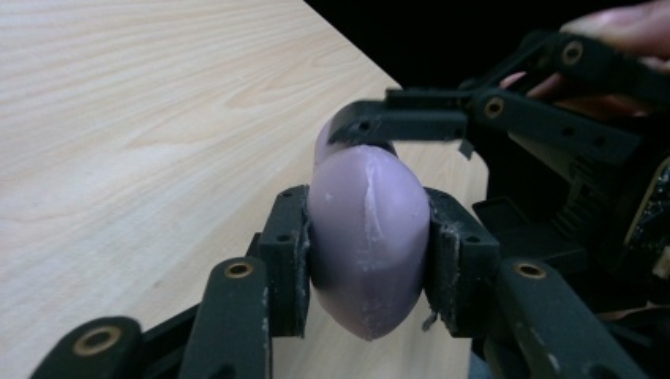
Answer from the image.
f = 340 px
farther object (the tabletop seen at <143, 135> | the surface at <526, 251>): the tabletop seen at <143, 135>
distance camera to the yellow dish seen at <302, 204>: not visible
